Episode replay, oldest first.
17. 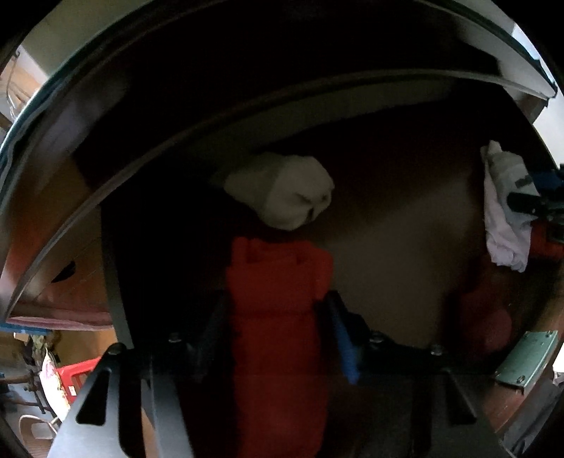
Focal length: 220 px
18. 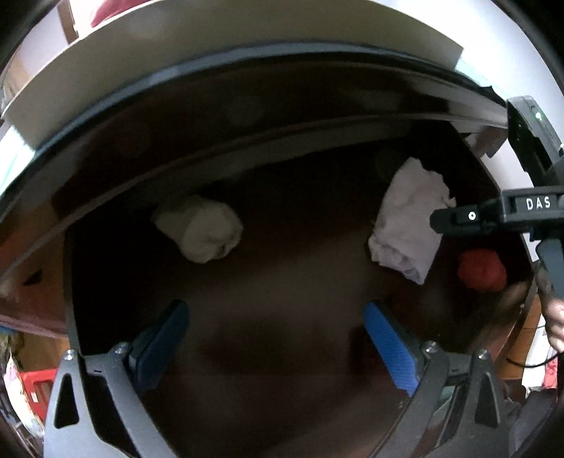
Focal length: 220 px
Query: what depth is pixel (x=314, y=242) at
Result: 23.5cm
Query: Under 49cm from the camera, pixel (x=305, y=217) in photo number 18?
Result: yes
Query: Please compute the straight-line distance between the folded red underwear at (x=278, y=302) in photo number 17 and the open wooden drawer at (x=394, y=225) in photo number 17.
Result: 11.2cm
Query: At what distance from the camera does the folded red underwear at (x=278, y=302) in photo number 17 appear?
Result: 11.2cm
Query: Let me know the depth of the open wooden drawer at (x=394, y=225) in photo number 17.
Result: 15.6cm
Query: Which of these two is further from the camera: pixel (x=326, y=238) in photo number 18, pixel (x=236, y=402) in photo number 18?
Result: pixel (x=326, y=238) in photo number 18
